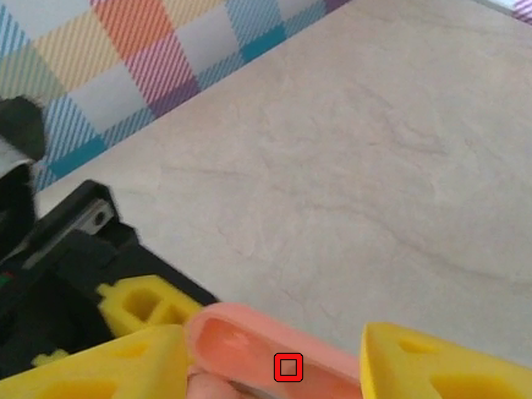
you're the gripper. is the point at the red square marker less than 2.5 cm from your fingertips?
No.

